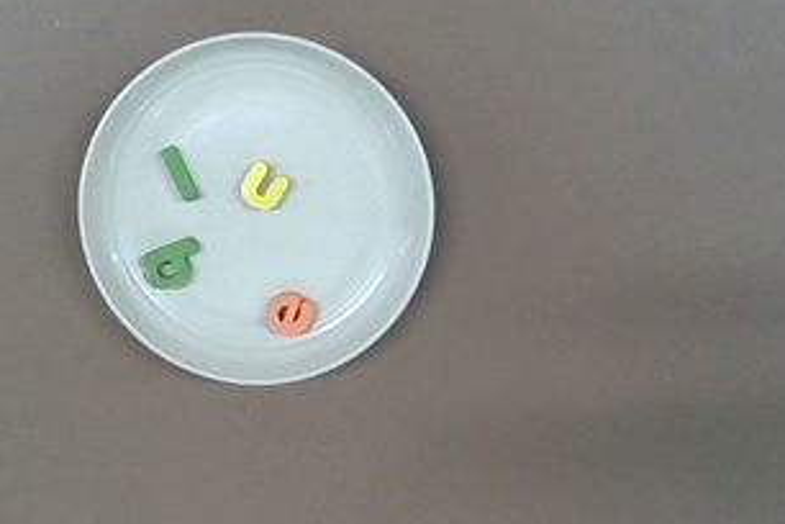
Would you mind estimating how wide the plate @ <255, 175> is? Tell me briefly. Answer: Probably around 198 mm.
